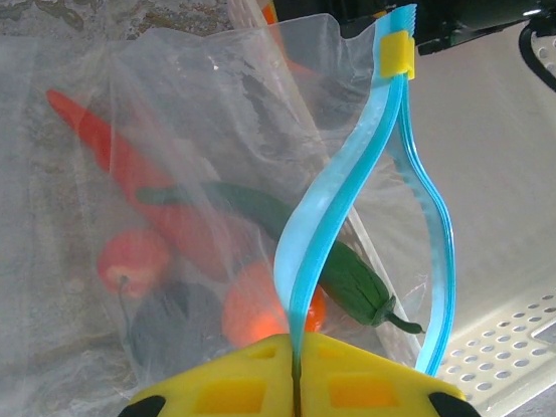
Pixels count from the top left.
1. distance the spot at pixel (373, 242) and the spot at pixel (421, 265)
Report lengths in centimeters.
4.5 centimeters
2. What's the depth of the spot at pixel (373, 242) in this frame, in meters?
0.305 meters
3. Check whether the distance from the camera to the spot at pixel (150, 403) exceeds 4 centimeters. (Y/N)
Y
